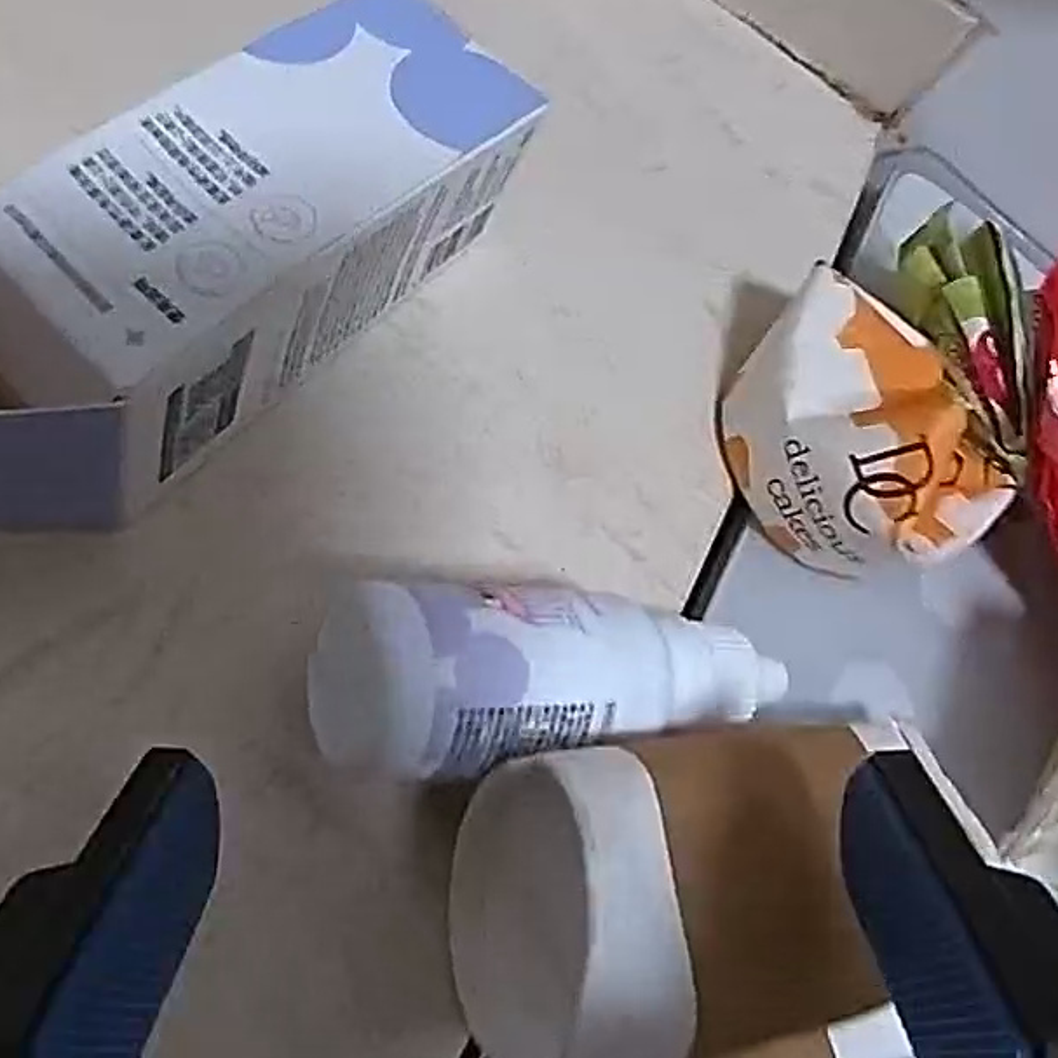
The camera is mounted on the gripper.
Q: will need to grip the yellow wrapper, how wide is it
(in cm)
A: approximately 5.0 centimeters
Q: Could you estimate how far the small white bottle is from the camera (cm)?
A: approximately 11.8 centimeters
